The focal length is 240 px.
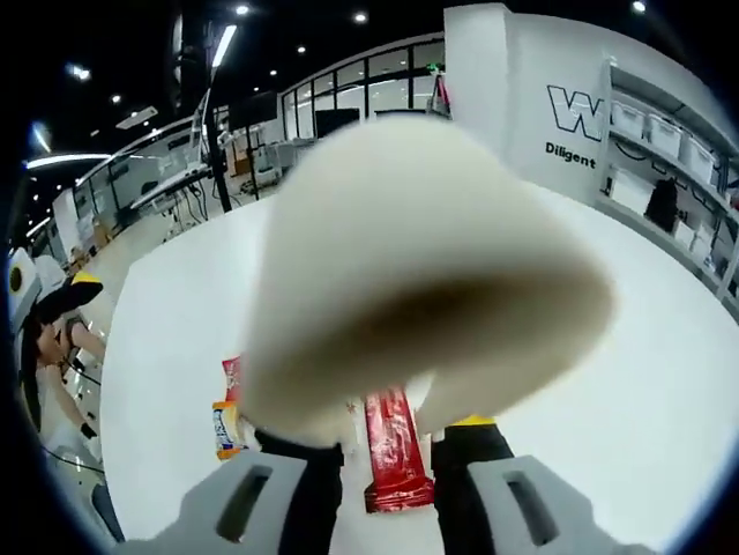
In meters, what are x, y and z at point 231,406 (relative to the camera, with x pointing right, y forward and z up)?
(-0.104, 0.131, -0.082)

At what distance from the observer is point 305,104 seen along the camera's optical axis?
4.196 m

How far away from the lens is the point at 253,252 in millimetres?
318

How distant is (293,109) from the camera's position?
13.953ft

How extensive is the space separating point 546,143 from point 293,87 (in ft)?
17.903

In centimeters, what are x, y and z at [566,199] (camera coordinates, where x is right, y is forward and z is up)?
(62.5, 61.1, 30.1)

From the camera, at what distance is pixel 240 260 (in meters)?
0.302

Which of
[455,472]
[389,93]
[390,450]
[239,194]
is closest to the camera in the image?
[455,472]

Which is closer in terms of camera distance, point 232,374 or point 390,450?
point 390,450

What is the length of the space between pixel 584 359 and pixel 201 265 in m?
0.494

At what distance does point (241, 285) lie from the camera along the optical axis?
0.841 feet

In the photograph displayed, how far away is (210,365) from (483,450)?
210 mm

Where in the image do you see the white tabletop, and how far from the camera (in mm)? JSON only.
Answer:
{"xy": [174, 337], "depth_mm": 187}

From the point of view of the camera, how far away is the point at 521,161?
191.0 cm

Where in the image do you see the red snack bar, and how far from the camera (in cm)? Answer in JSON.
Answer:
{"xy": [395, 451], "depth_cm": 10.9}

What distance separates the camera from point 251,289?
0.249 meters

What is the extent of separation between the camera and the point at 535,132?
1.641 metres

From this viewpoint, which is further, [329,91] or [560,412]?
[329,91]

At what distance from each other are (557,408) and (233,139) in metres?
4.771
